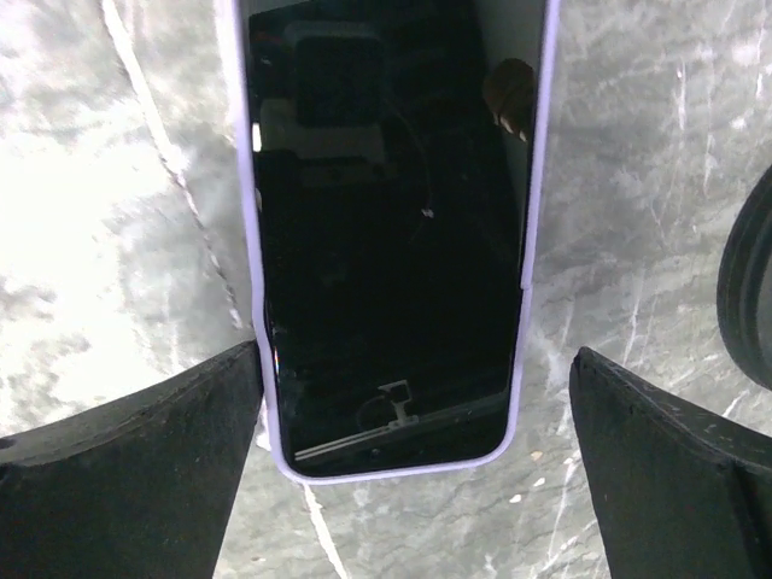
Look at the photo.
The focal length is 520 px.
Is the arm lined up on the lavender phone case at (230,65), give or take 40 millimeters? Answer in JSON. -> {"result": false}
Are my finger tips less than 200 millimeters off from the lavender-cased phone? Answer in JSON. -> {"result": true}
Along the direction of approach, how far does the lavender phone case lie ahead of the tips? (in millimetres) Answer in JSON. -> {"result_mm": 39}
